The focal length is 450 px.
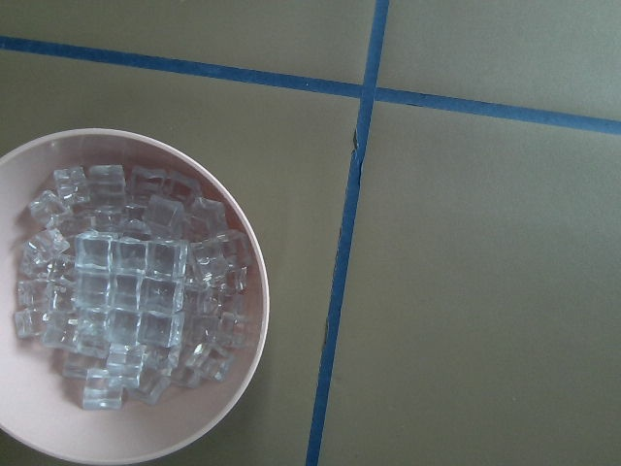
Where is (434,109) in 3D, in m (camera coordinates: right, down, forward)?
(0.095, -0.095, 0.347)

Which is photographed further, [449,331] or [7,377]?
[449,331]

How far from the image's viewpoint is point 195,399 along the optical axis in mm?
307

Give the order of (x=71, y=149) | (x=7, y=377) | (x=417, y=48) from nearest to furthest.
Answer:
(x=71, y=149)
(x=7, y=377)
(x=417, y=48)

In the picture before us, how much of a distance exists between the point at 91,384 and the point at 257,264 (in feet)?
0.505

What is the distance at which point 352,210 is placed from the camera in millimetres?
353

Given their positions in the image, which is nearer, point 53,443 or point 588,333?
point 53,443

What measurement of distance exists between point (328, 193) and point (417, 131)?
0.084m

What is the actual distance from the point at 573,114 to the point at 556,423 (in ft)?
0.806

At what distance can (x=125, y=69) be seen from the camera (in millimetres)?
351

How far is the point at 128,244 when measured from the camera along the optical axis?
30.1 centimetres

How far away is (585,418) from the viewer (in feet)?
1.179

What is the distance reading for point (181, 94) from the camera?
1.150 ft

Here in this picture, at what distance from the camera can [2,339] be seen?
309 mm

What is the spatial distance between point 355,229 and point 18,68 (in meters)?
0.295

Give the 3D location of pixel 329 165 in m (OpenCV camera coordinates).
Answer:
(0.014, -0.052, 0.351)

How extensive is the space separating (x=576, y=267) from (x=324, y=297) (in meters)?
0.199

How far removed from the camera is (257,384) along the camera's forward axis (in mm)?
364

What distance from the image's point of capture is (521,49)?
1.122 ft

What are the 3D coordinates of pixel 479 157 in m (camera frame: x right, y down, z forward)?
(0.130, -0.057, 0.348)

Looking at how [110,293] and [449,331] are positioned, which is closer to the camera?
[110,293]

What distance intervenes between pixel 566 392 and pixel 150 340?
1.060 feet

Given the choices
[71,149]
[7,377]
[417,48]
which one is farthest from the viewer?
[417,48]
